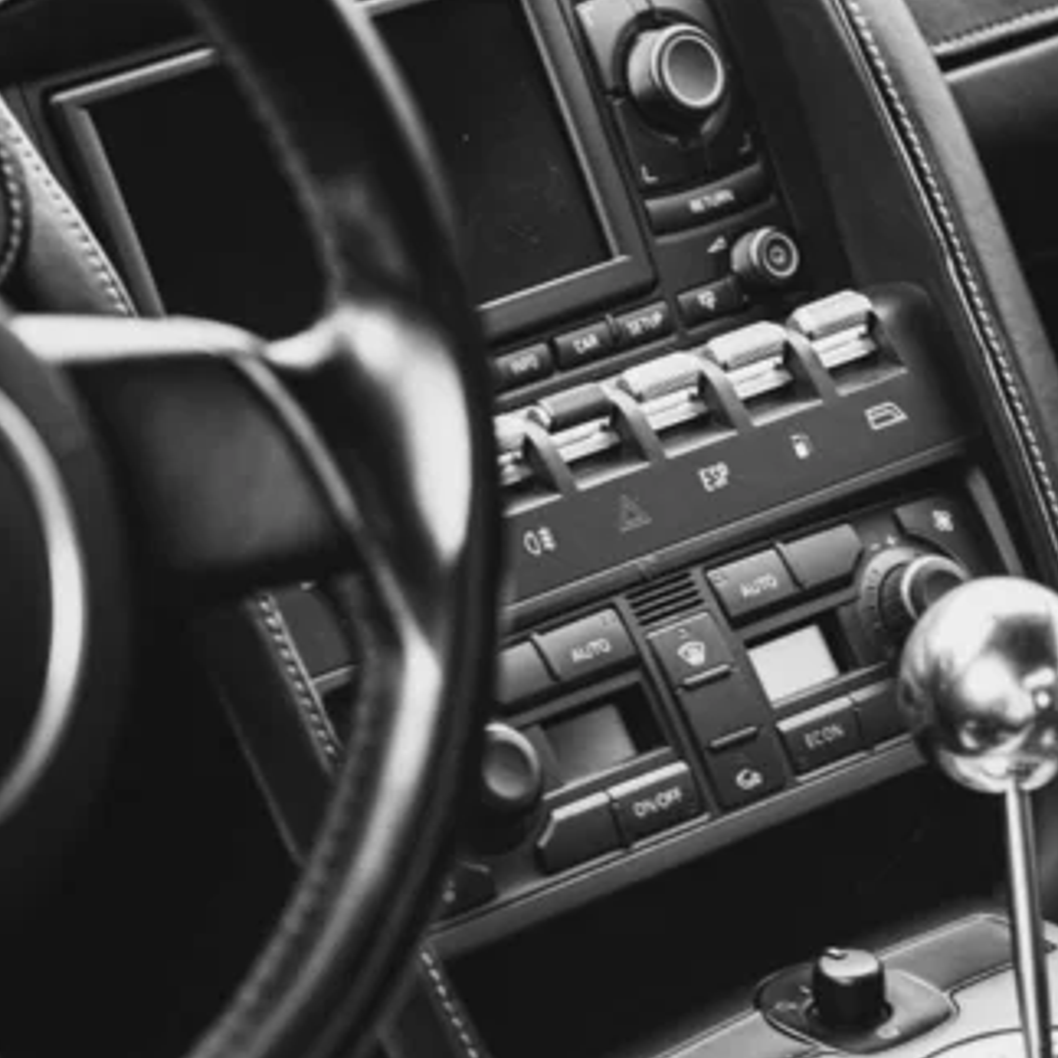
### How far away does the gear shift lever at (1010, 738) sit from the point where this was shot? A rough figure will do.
103cm

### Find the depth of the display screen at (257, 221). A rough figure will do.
112cm

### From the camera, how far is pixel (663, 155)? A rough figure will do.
120cm

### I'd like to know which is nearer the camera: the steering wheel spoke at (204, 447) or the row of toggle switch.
the steering wheel spoke

